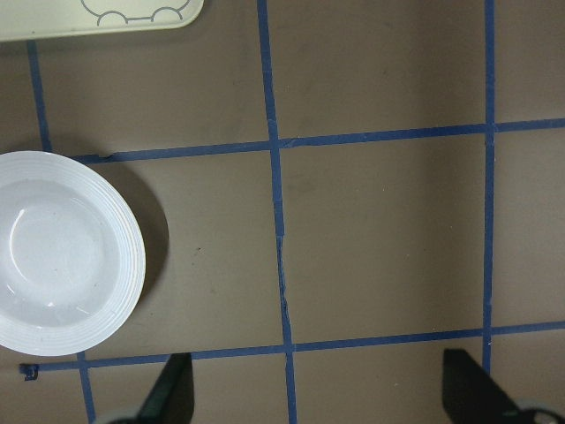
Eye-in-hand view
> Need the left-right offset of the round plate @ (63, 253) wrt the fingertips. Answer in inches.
left: 10.3
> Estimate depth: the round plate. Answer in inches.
18.0
